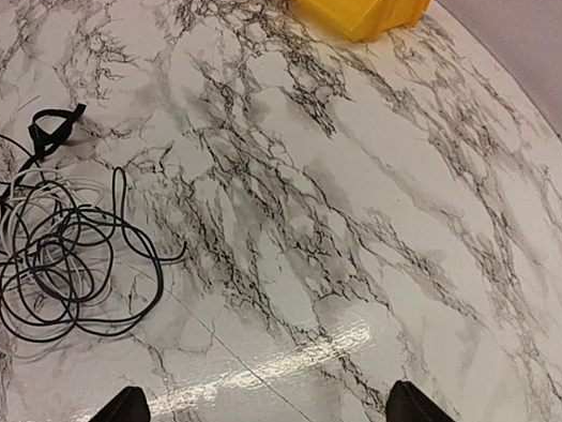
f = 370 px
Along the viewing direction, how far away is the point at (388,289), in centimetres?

25.2

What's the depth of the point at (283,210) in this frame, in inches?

10.7

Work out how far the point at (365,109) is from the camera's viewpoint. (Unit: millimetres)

337

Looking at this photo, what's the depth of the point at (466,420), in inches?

8.3

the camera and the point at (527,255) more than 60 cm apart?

no

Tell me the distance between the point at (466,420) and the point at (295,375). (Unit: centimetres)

13.1

